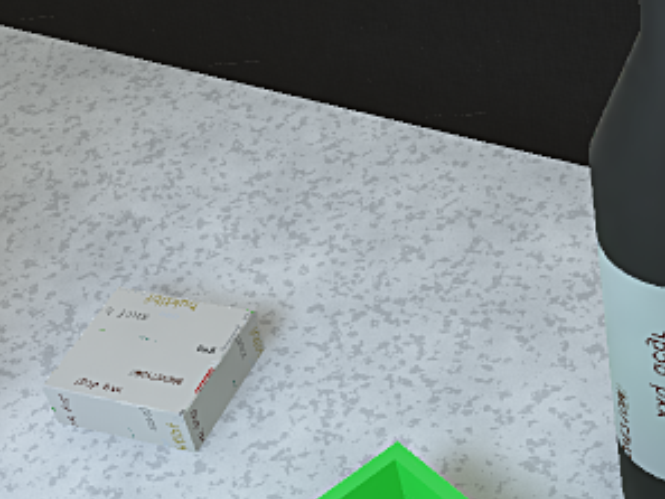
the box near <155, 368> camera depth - 77.1 cm
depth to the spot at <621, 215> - 56.1 cm
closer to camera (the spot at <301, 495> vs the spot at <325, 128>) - the spot at <301, 495>
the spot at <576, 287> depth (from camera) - 79.7 cm
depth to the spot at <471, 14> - 109.6 cm
